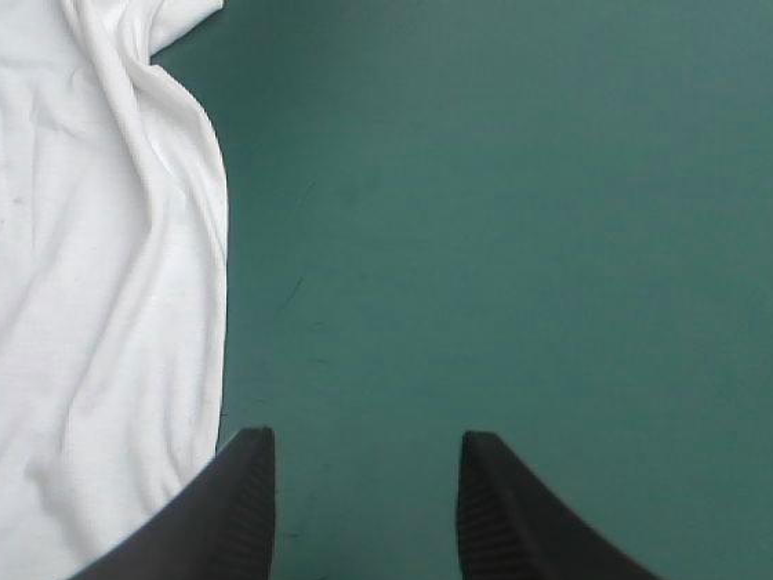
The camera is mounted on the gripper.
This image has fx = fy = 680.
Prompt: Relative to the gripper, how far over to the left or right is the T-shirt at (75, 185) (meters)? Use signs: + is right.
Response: -0.165

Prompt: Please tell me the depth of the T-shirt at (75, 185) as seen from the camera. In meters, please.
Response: 0.392

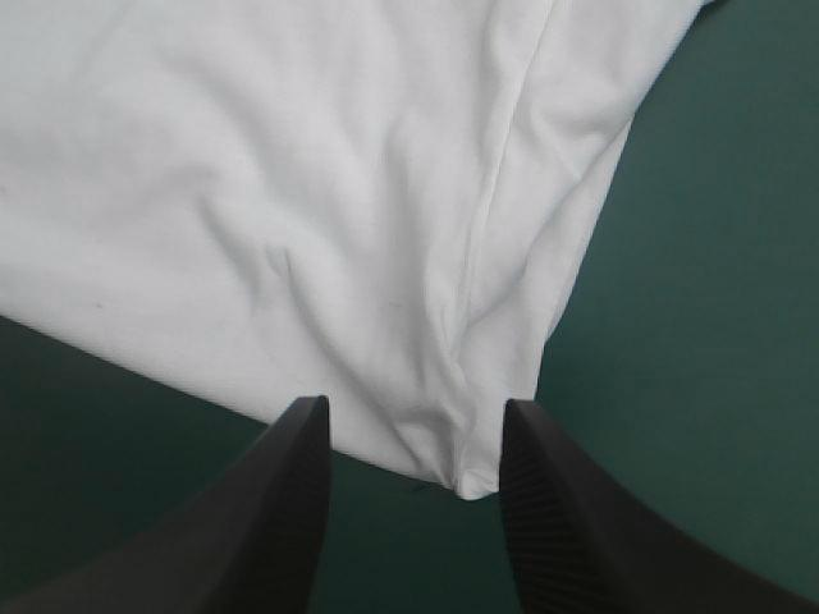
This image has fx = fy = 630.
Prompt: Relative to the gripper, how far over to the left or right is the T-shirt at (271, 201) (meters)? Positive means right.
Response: -0.063

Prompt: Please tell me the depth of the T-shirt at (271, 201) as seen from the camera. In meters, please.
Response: 0.283

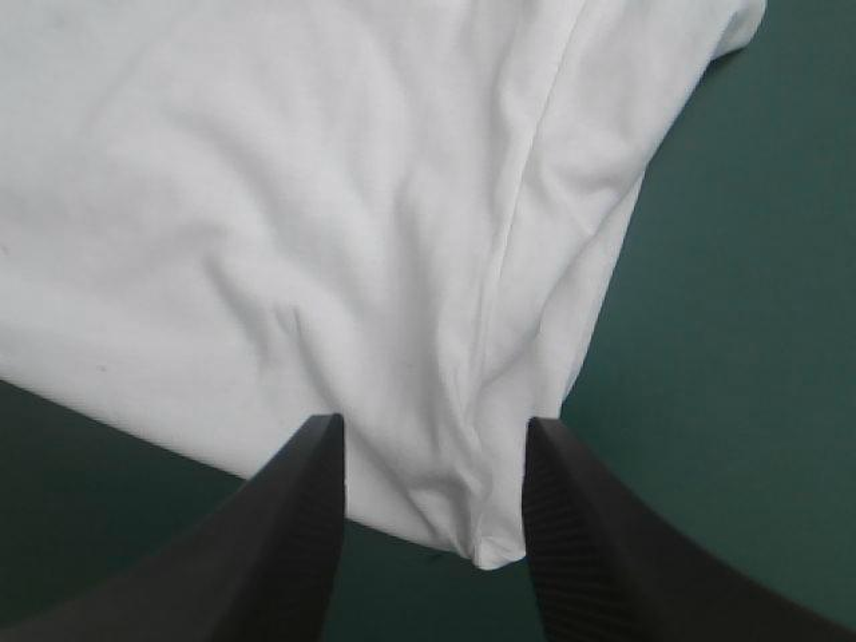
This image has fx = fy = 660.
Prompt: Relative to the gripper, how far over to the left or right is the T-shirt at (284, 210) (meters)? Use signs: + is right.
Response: -0.065

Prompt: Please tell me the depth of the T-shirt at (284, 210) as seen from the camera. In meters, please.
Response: 0.293

